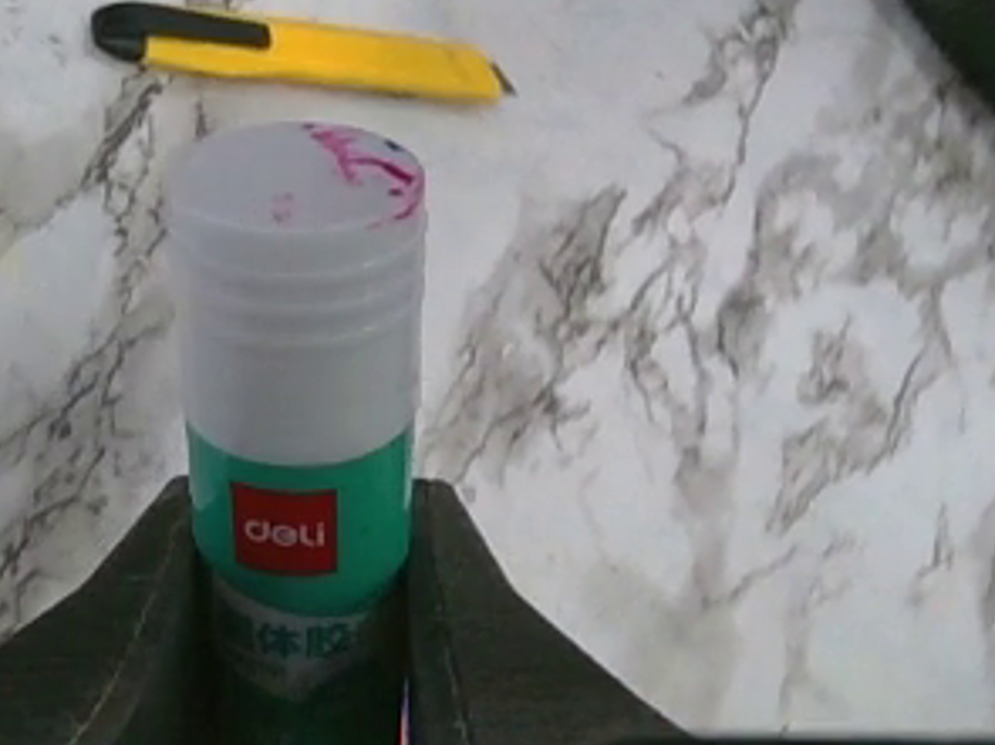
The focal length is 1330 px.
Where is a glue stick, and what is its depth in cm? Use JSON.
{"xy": [291, 217], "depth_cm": 9.4}
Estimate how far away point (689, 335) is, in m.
0.358
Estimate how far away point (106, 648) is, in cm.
9.5
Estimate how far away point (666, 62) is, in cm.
37.8
